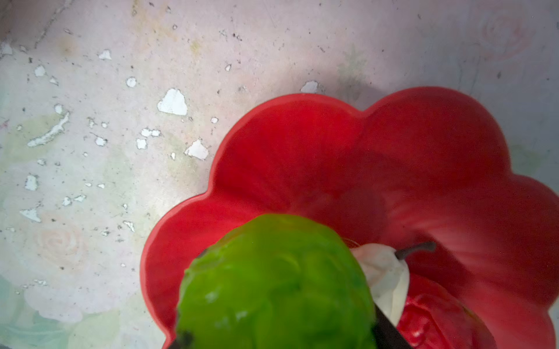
From the lens, the surface at (125, 329) is about 0.172 m away.
Along the camera's viewing axis, the surface at (93, 98) is 0.143 m out.
The surface at (81, 189) appears at a camera distance of 0.153 m.
Relative to the camera, the surface at (419, 30) sits at a depth of 0.140 m.
Measured point to point, the surface at (332, 41) and the surface at (514, 20) are 0.130 m apart.
The direct distance between the surface at (125, 329) and the surface at (81, 189) works out to 0.119 m.
The z-distance from the camera to the surface at (514, 20) is 0.140 m.
In camera coordinates, the surface at (332, 41) has a depth of 0.140 m.
